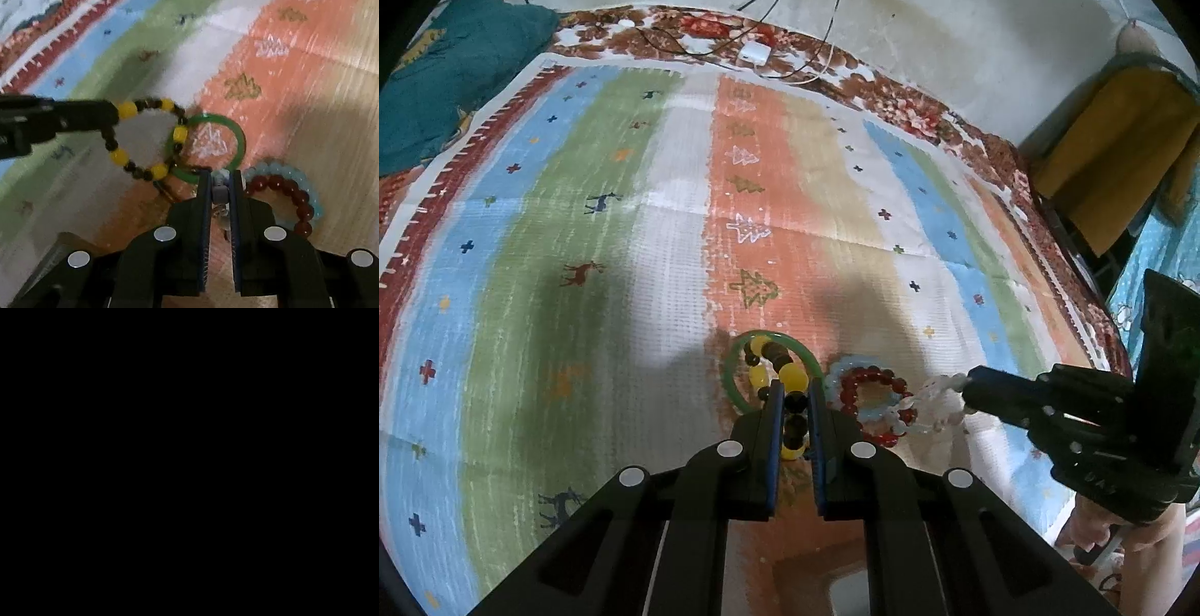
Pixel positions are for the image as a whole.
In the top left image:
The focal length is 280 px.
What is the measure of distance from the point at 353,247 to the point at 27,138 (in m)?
0.224

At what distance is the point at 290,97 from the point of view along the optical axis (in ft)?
0.834

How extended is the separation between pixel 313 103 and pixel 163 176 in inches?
6.18

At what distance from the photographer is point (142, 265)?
0.232 ft

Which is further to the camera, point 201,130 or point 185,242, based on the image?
point 201,130

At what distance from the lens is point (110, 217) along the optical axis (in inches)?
10.03

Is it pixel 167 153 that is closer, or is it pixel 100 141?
pixel 167 153

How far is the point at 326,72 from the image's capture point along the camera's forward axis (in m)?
0.253

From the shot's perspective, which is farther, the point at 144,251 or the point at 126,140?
the point at 126,140

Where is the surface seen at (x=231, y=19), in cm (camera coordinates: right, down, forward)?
(5.4, -17.9, 33.6)

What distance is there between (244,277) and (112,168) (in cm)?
22.9

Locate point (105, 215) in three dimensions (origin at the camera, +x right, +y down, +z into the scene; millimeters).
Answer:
(-82, 61, 257)

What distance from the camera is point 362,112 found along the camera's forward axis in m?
0.221

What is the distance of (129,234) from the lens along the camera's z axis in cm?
24.1

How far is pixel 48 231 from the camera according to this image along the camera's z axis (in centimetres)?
26.3

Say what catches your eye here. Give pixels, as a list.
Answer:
- pale blue bead bracelet (309, 185)

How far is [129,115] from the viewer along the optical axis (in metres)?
0.190

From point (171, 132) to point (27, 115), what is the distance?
16.6 centimetres
